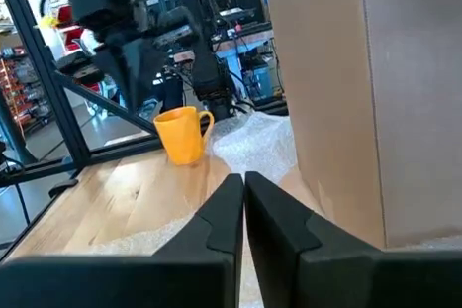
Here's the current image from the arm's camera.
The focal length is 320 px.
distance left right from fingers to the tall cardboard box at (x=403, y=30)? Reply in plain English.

That's 9.3 centimetres right.

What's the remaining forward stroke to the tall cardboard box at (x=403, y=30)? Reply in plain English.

The tall cardboard box at (x=403, y=30) is 8.8 centimetres ahead.

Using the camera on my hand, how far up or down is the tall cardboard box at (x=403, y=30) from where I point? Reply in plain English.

4.9 centimetres up in the tool frame.

